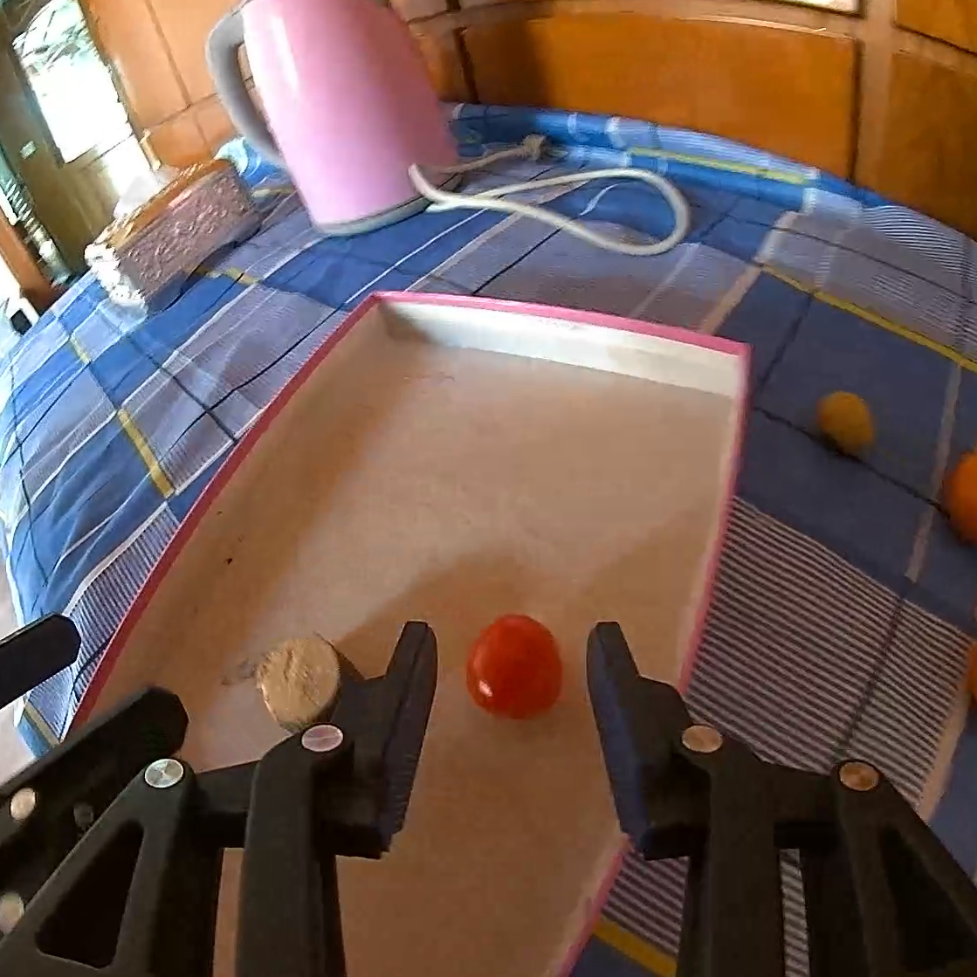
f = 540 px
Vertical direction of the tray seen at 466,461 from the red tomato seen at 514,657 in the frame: up
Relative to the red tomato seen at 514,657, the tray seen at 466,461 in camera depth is farther.
